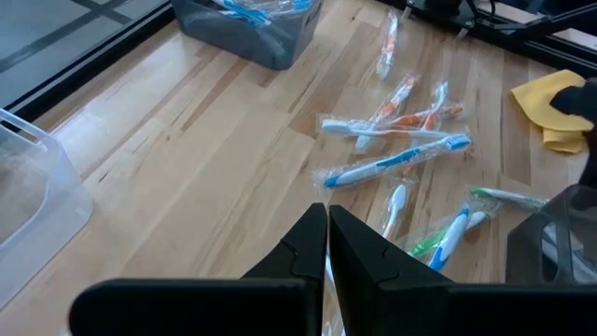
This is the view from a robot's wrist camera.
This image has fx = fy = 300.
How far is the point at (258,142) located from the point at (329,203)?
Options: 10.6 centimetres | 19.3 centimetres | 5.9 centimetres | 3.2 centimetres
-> 10.6 centimetres
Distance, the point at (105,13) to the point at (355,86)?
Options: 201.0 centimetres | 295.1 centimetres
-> 201.0 centimetres
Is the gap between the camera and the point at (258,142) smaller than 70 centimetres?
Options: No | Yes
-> Yes
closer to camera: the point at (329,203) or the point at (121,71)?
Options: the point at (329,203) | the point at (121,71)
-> the point at (329,203)
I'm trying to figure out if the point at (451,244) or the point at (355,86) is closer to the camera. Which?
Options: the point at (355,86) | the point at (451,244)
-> the point at (451,244)
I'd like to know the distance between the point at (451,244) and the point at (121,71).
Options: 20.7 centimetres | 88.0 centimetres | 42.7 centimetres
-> 42.7 centimetres
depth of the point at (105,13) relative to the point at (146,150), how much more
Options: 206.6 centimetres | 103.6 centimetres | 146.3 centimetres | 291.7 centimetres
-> 146.3 centimetres
